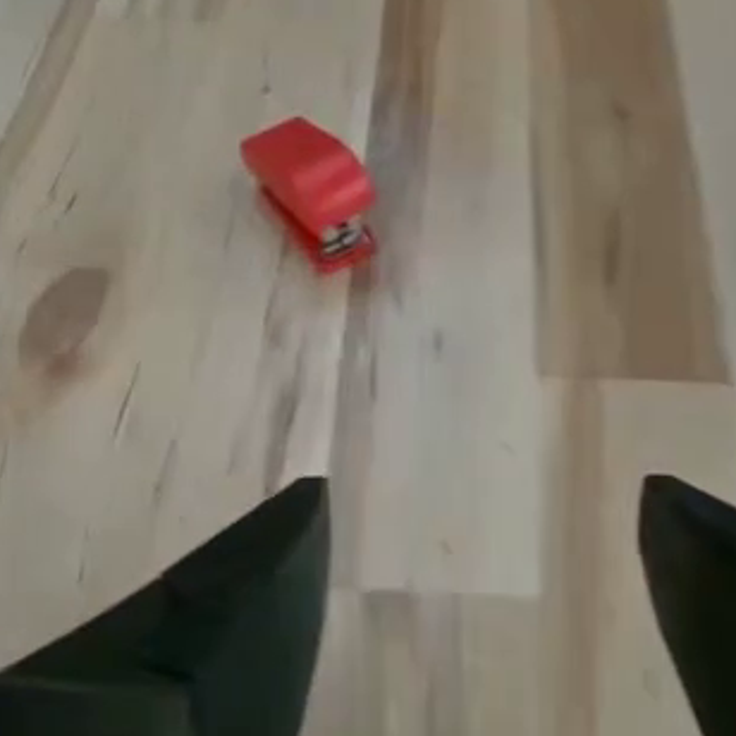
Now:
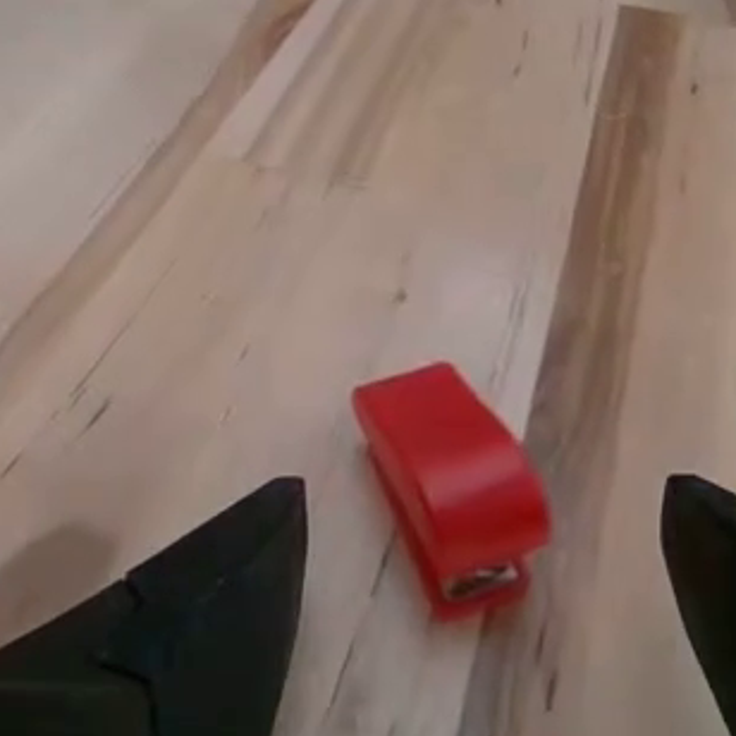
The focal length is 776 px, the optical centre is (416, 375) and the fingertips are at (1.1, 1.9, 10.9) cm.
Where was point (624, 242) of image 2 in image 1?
[423, 28]
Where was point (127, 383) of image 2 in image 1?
[83, 180]
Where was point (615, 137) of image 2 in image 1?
out of view
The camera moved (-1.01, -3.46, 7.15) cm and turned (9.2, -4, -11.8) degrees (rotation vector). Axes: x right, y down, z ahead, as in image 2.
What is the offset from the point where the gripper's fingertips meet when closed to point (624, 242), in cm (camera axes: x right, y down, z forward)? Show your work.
Match in image 1: (423, 28)
Lens distortion: small
Corrected for the turn = (423, 28) rotated by (-9.2, 4, 11.8) degrees = (530, 180)
Parallax in x = 530 - 624 = -94 px
Pixels from centre = 530 - 416 = 114 px
Depth = (focal length * move right - pixels from centre * move ahead) / parallax = (776 * (-1.01) - 114 * 7.15) / (-94) = (-783.76 - 815.1) / (-94) = -1598.86 / (-94) = 17.0 cm
Right of the camera = (x - centre x) * depth / focal length = (624 - 416) * 17.0 / 776 = 4.6 cm
Down from the camera = (y - centre y) * depth / focal length = (242 - 375) * 17.0 / 776 = -2.9 cm
From the fingertips = (right, down, depth) - fingertips = (4.6, -2.9, 17.0) - (1.1, 1.9, 10.9) = (3.5, -4.8, 6.1) cm
Between the fingers? no
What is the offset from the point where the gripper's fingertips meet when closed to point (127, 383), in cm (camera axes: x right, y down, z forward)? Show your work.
Match in image 1: (83, 180)
Lens distortion: small
Corrected for the turn = (83, 180) rotated by (-9.2, 4, 11.8) degrees = (186, 256)
Parallax in y = 256 - 383 = -127 px
Pixels from centre = 256 - 375 = -119 px
Depth = (focal length * move down - pixels from centre * move ahead) / parallax = (776 * (-3.46) - (-119) * 7.15) / (-127) = (-2684.96 - (-850.85)) / (-127) = -1834.11 / (-127) = 14.4 cm
Right of the camera = (x - centre x) * depth / focal length = (127 - 416) * 14.4 / 776 = -5.4 cm
Down from the camera = (y - centre y) * depth / focal length = (383 - 375) * 14.4 / 776 = 0.1 cm
From the fingertips = (right, down, depth) - fingertips = (-5.4, 0.1, 14.4) - (1.1, 1.9, 10.9) = (-6.5, -1.8, 3.5) cm
Between the fingers? no
